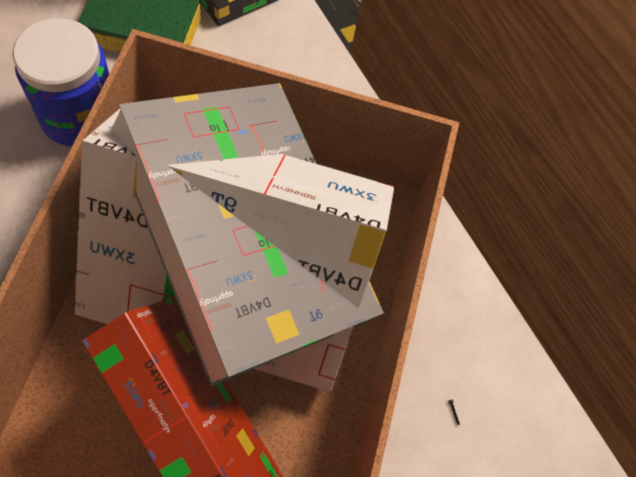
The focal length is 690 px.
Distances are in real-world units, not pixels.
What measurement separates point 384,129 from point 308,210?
17.7 centimetres

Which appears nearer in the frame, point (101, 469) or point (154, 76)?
point (101, 469)

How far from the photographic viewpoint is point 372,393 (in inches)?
23.62

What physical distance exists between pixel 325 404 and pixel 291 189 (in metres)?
0.212

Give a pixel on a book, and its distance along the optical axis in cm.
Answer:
[216,250], 48.1 cm

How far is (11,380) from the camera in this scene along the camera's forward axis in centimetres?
55.5

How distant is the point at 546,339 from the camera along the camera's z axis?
1075 mm

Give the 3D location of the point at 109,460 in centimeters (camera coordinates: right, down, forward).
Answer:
(-17.3, 18.4, 56.7)

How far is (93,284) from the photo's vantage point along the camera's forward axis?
0.557m

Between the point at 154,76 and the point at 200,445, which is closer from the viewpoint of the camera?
the point at 200,445

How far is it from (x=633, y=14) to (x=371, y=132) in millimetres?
290

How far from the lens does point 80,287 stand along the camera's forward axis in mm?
561

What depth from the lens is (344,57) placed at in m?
0.766

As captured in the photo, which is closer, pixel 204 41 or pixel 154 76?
pixel 154 76

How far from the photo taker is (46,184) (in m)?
0.667

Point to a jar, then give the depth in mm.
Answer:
[60, 75], 596 mm

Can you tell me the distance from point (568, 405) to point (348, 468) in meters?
0.211

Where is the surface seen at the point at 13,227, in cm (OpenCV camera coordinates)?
(-28.8, -1.0, 64.6)

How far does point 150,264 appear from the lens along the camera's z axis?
536 mm
